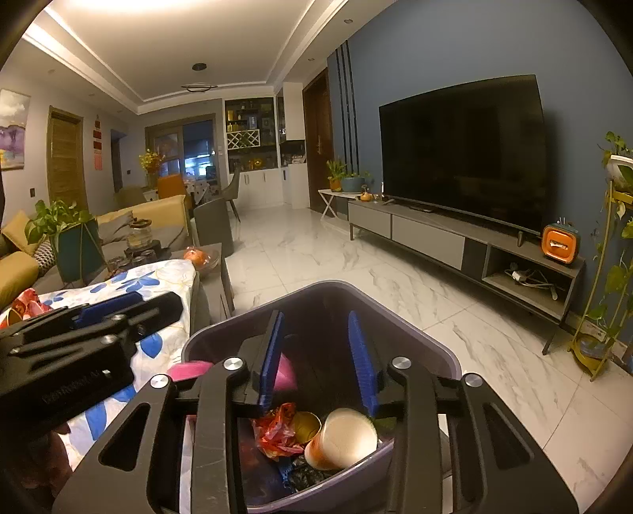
Of the pair point [227, 246] and point [469, 188], the one farther out is point [227, 246].
The distance between the lens and point [415, 346] is 0.22 meters.
The camera sees point [326, 59] at a depth of 2.68 meters.
The distance between the camera and point [408, 109] comes out to 1.49 meters.
Taking point [276, 448] as the reference, point [204, 158] is farther away by 4.02 meters.
